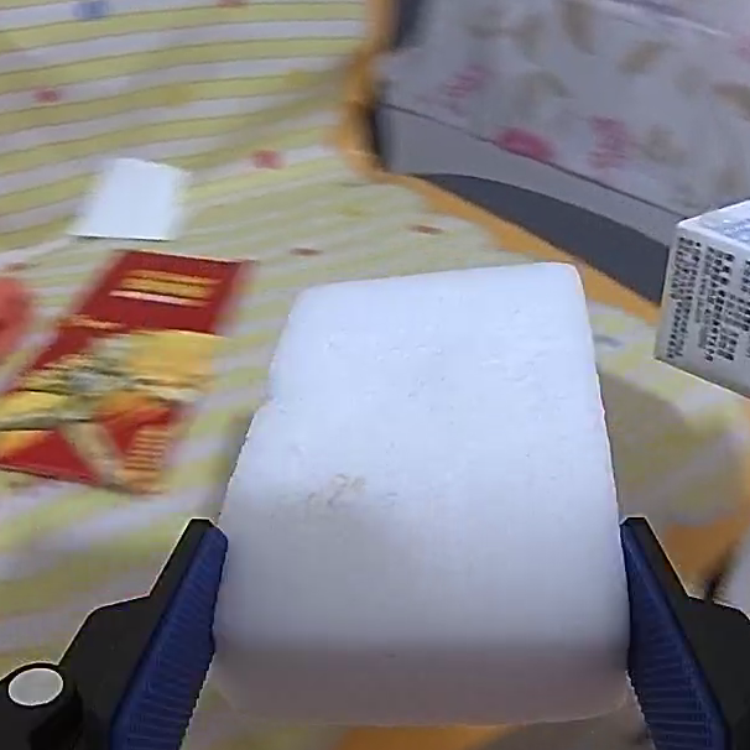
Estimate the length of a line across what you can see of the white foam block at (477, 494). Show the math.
Real size ≈ 6.4 cm
Opposite edges: (224, 498), (615, 492)
Size in the image = √((615 - 224)² + (498 - 492)²) = 391 px
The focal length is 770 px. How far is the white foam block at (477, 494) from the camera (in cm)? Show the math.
Depth = focal length × real size / size in the image = 770 × 6.4 / 391 = 12.6 cm
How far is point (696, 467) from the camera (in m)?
0.325
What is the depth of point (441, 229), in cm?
49.5
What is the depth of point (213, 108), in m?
0.509
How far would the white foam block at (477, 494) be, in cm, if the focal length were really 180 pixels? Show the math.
Depth = focal length × real size / size in the image = 180 × 6.4 / 391 = 2.9 cm
